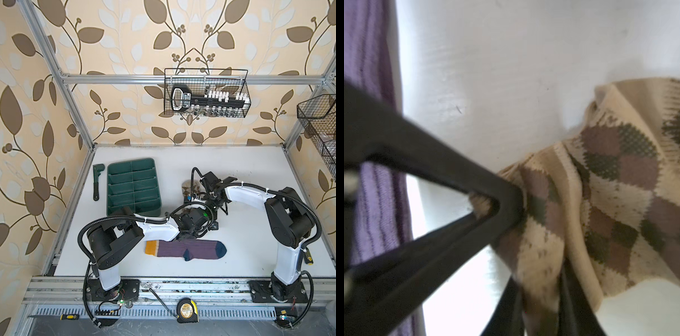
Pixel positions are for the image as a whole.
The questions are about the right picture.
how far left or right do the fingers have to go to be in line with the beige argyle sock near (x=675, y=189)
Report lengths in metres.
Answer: right by 0.062
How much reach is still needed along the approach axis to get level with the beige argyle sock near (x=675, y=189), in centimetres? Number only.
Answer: 0.9
